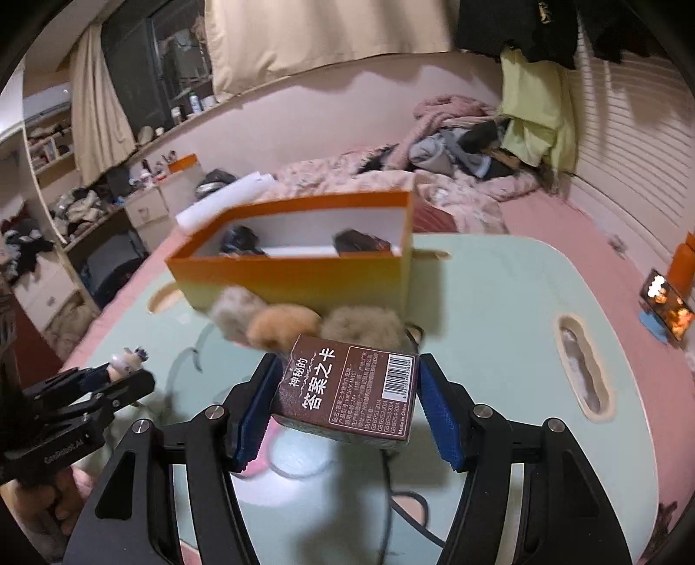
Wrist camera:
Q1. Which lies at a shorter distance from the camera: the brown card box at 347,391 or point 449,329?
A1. That would be the brown card box at 347,391.

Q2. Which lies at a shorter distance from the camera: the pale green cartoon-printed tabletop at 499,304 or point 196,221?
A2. That would be the pale green cartoon-printed tabletop at 499,304.

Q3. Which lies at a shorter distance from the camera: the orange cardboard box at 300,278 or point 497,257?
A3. That would be the orange cardboard box at 300,278.

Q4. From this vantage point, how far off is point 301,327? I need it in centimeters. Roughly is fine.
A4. Looks like 20 centimeters.

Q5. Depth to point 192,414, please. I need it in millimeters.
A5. That's 185 millimeters.

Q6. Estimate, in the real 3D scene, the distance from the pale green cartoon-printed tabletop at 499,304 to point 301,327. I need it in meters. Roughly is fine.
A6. That's roughly 0.17 meters.

